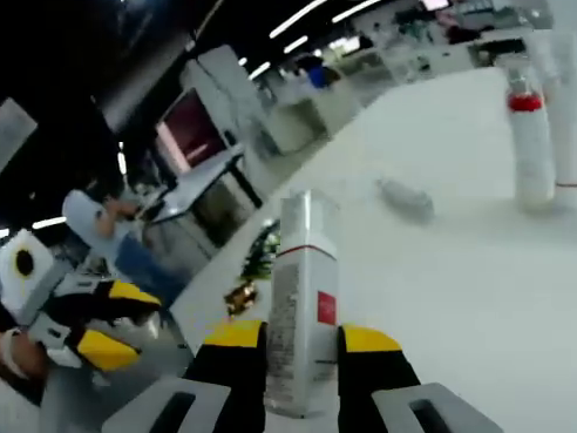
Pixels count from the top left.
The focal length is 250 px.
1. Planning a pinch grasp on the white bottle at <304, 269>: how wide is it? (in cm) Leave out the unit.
3.0
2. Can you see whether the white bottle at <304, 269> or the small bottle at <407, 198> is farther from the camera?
small bottle
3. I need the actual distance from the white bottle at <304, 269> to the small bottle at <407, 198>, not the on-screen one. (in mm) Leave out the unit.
233
